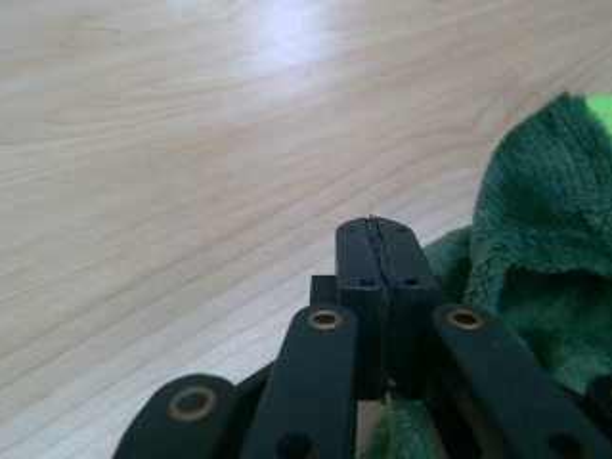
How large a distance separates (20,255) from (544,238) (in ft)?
0.615

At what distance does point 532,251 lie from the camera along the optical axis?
0.283 feet

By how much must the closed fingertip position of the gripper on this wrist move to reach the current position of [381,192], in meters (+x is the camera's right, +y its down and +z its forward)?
(0.022, -0.026, 0.091)

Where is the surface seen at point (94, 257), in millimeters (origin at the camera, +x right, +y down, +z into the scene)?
(-87, 11, 175)

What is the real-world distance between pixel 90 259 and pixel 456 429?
0.158 meters

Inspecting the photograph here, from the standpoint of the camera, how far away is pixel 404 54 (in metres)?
0.260

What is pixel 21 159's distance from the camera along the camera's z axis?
195 mm

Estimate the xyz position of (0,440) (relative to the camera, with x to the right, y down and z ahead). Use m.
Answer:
(-0.099, 0.069, 0.140)

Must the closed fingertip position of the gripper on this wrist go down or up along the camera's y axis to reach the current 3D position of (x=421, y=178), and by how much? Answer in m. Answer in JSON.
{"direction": "up", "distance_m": 0.034}

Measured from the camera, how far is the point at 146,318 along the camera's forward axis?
0.537ft

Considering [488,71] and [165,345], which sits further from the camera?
[488,71]

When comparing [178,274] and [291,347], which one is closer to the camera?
[291,347]

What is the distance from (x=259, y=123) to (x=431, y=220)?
0.334 ft

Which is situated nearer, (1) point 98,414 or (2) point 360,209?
(1) point 98,414

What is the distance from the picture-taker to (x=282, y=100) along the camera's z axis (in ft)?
0.753

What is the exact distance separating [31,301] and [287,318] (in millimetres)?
98

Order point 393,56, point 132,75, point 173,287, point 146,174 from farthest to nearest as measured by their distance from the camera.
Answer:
1. point 393,56
2. point 132,75
3. point 146,174
4. point 173,287

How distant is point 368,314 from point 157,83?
0.199 m

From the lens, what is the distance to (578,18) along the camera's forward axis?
30.3cm

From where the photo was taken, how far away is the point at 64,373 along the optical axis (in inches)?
5.97

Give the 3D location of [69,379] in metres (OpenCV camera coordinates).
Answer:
(-0.084, 0.053, 0.151)

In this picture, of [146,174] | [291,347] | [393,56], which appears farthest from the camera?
[393,56]

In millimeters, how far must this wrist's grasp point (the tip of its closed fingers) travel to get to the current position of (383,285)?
33

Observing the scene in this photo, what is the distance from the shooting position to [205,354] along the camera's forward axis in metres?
0.159

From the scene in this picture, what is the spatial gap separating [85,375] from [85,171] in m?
0.093

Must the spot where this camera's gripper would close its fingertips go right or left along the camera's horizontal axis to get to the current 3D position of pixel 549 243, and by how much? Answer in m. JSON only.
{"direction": "right", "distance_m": 0.037}

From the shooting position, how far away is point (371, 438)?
0.141m
